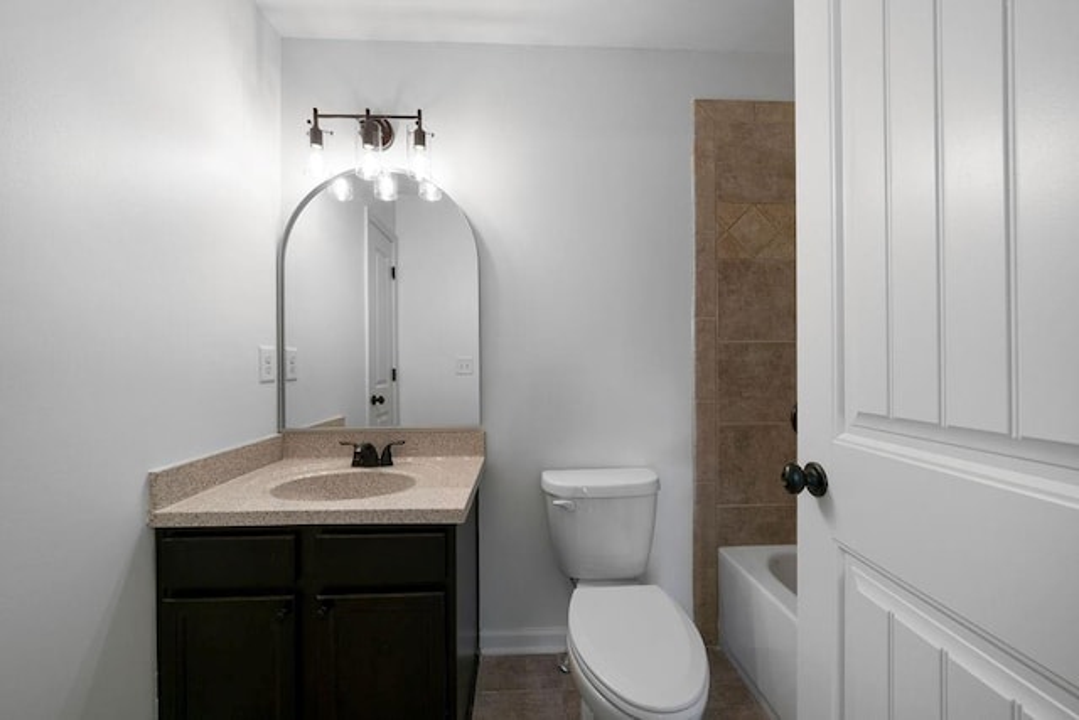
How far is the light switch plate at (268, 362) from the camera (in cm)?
171.0
